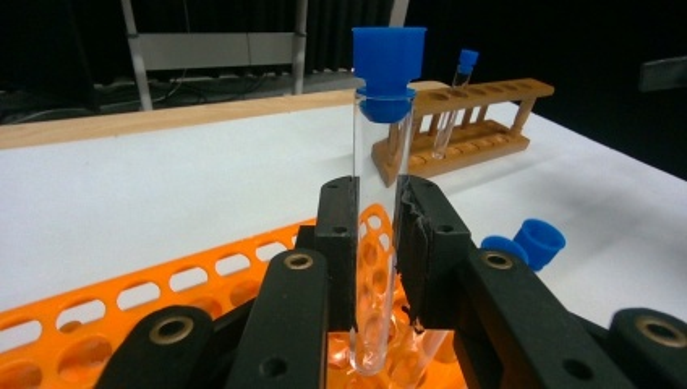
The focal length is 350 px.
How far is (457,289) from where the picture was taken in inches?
3.07

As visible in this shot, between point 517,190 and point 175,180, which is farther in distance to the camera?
point 517,190

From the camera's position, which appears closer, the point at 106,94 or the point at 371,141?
the point at 371,141

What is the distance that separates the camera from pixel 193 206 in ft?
0.956

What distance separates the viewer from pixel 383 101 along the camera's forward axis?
2.60 inches

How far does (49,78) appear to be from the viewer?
1408 millimetres

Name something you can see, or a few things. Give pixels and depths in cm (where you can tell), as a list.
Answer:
- clear tube [376,219]
- blue cap [389,62]: 6.3 cm

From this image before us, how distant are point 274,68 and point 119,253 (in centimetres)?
225.6

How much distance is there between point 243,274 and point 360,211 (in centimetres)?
12.1

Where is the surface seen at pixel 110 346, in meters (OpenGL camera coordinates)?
(-0.096, -0.063, -0.144)

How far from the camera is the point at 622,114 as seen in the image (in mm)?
914

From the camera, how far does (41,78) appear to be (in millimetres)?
1420

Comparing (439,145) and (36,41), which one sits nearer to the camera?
(439,145)

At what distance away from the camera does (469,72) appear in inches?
13.50

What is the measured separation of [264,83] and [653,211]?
2126mm

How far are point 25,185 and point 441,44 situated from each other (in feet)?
4.579

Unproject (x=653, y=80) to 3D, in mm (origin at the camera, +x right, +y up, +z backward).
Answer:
(279, 103, -312)

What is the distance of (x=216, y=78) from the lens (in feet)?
7.072
